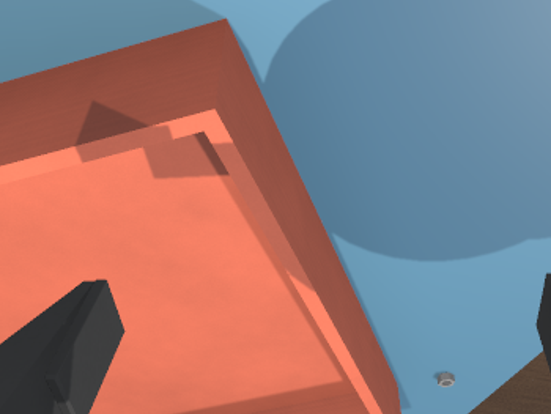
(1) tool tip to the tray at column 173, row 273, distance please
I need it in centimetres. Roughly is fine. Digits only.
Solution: 18
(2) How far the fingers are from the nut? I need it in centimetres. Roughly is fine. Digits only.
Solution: 28
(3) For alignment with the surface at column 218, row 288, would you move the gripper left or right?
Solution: left
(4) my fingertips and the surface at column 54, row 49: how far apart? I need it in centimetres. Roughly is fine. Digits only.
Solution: 14
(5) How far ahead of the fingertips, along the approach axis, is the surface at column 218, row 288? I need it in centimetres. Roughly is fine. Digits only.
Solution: 13
